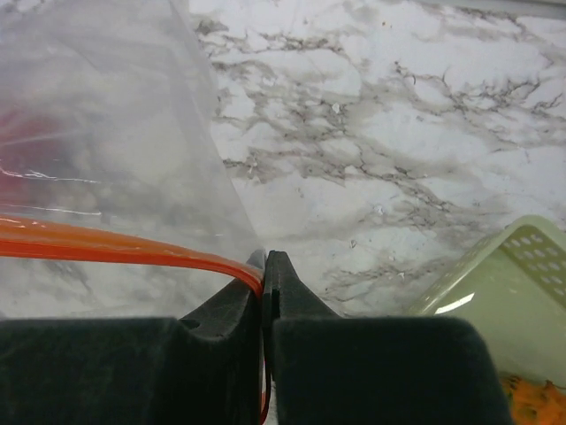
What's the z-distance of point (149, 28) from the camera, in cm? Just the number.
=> 44.0
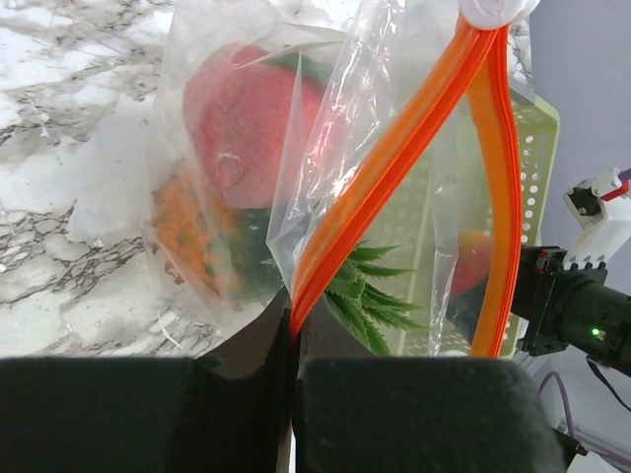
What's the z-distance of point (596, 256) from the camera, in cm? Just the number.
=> 32.3
